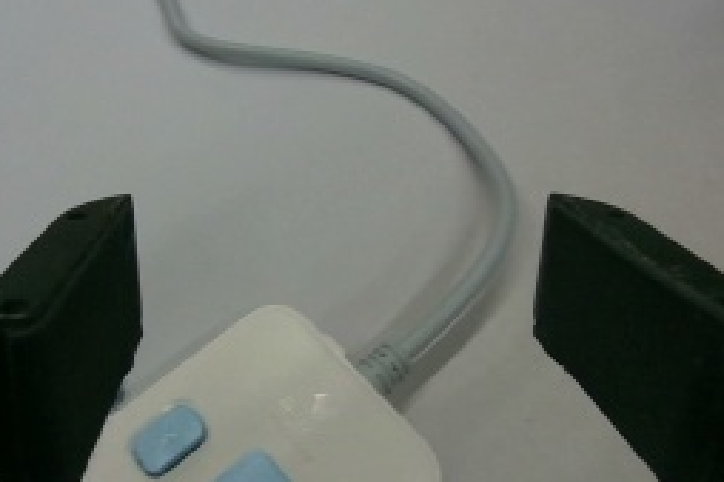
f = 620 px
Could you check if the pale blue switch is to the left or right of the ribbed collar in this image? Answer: left
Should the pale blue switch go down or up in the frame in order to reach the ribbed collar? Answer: up
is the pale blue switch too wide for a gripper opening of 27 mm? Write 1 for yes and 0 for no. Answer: 0
